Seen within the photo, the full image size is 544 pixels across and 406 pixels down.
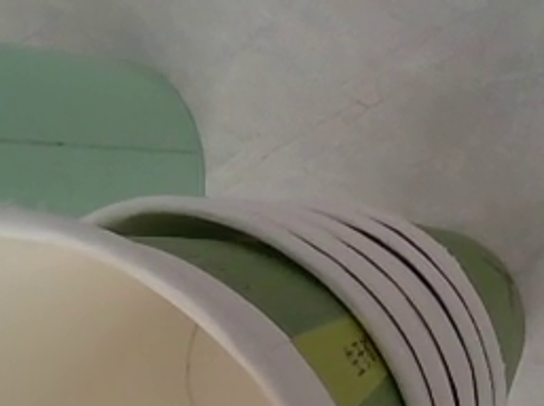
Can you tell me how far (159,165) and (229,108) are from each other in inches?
1.54

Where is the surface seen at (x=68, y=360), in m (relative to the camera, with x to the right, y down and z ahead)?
(-0.035, 0.028, 0.148)

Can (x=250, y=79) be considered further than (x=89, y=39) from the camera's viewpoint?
No

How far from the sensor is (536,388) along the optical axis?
279 mm

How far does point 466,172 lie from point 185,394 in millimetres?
159

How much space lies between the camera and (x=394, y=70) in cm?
30.9

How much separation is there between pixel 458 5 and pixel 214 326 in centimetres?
23.5

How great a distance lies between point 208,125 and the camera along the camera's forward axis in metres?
0.36

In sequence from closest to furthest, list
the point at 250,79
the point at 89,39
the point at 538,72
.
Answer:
the point at 538,72 → the point at 250,79 → the point at 89,39

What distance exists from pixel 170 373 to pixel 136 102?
0.625ft

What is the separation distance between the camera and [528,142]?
28.0cm

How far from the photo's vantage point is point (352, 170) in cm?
32.0

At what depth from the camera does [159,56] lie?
0.38m

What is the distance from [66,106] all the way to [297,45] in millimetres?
91

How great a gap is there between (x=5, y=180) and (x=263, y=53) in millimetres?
117

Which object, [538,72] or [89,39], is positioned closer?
[538,72]

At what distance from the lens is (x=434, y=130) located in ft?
0.98

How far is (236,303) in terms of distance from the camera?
9.1 centimetres

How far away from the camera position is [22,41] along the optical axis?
1.396ft

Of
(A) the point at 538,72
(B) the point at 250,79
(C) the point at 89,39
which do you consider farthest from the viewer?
(C) the point at 89,39

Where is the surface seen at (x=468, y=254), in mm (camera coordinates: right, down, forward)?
(65, 17, 270)

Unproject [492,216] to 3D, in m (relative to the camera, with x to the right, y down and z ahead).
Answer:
(0.078, 0.005, 0.288)
